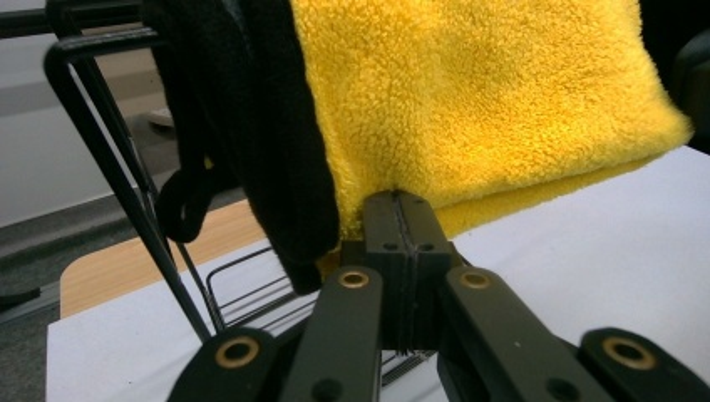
From the camera, how far is the black cloth near [252, 126]? Round it.

10 centimetres or so.

How far does the point at [51, 250] lie from the point of view of this shot? Round it.

Depth: 121 centimetres.

Seen from the camera, which is farther off, the point at [46, 133] or the point at [447, 118]?

The point at [46, 133] is more distant.

